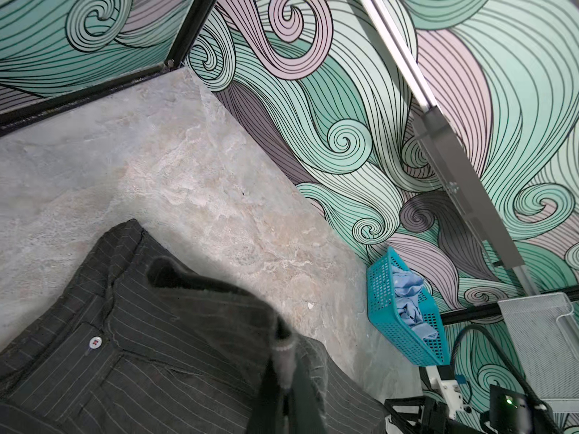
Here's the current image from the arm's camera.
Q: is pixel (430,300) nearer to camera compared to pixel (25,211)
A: no
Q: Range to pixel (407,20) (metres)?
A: 0.513m
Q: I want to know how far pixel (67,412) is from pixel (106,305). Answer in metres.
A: 0.097m
